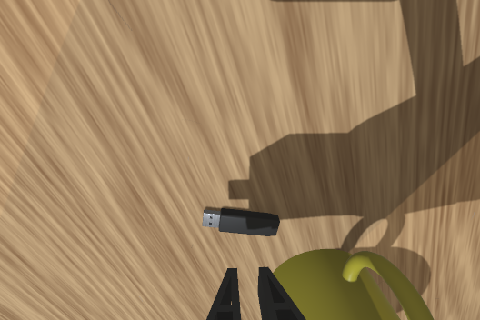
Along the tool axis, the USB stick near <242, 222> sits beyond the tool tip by 47 mm.
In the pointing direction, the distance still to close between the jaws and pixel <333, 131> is 52 mm.
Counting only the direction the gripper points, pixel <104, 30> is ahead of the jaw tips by 52 mm.
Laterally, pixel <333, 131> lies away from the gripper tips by 55 mm right.
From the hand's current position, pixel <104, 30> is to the left.
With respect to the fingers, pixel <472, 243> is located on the right.
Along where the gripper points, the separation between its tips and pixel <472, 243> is 54 mm.
